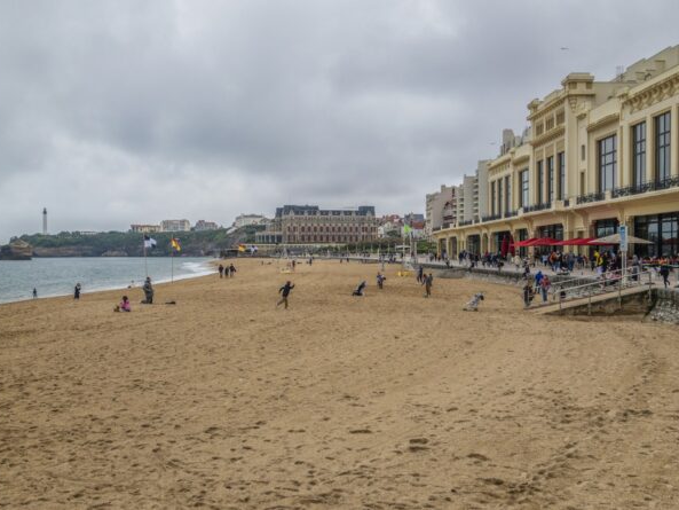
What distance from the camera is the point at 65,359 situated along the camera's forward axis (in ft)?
46.2

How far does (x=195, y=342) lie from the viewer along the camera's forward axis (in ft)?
53.5

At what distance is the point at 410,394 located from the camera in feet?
33.9

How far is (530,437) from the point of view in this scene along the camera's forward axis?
7.98 meters

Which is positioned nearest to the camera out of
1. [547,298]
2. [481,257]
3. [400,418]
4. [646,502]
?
[646,502]

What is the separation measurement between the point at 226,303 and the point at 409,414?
66.6ft

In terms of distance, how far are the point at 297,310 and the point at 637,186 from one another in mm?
22166

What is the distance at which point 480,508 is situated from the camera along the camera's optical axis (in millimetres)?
5916

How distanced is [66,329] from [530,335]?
15.2 m

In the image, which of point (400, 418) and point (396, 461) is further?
point (400, 418)

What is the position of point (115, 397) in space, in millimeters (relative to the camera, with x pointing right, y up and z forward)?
(-4064, -2572, 10503)

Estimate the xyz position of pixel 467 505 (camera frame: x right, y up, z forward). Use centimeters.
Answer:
(131, -256, 597)

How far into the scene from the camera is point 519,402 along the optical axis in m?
9.62

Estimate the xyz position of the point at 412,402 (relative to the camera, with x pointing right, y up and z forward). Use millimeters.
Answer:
(1232, -2487, 9839)

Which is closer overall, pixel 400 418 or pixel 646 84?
pixel 400 418

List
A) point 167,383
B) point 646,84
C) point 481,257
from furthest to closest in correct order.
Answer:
point 481,257, point 646,84, point 167,383

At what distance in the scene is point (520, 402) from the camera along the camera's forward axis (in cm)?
962

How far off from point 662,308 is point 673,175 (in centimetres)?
1392

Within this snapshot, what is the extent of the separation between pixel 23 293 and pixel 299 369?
43.7 m

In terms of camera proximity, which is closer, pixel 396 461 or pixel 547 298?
pixel 396 461

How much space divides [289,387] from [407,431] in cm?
326

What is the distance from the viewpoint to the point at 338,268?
70755 mm

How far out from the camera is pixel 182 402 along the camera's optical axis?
397 inches
